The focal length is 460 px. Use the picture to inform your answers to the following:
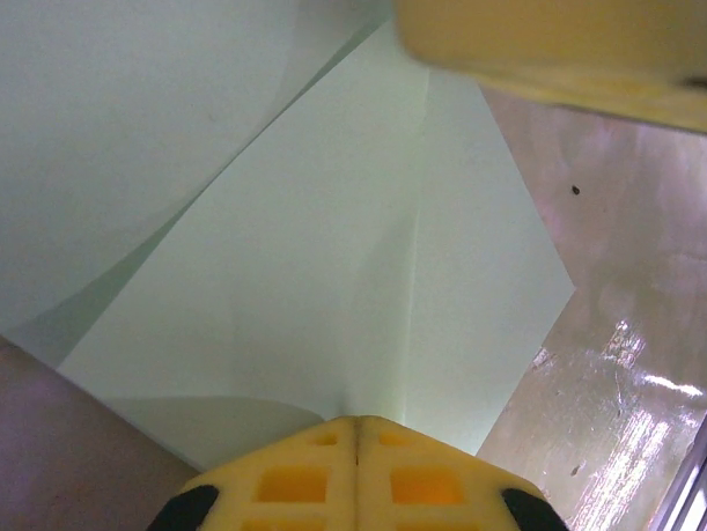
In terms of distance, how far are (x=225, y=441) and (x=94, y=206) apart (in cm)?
4.4

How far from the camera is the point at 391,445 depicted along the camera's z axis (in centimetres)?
7.9

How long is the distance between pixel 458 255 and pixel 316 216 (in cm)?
4.0

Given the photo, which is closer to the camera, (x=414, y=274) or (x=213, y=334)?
(x=213, y=334)

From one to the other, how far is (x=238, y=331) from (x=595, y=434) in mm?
140

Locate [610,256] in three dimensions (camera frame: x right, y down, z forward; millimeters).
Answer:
(86, -3, 152)

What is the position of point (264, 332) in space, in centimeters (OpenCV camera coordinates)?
(-1.6, 1.2, 8.1)

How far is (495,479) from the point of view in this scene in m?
0.066

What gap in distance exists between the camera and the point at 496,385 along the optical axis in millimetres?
123

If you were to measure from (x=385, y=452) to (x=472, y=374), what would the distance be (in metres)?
0.049

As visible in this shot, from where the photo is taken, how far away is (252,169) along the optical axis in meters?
0.077

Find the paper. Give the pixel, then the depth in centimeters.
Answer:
(330, 259), 8.8 centimeters

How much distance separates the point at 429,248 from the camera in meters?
0.103

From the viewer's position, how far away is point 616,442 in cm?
16.8

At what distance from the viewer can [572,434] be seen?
148 millimetres

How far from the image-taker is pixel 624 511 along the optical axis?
7.01 inches

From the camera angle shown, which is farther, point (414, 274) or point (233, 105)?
point (414, 274)

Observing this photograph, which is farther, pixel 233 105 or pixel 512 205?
pixel 512 205
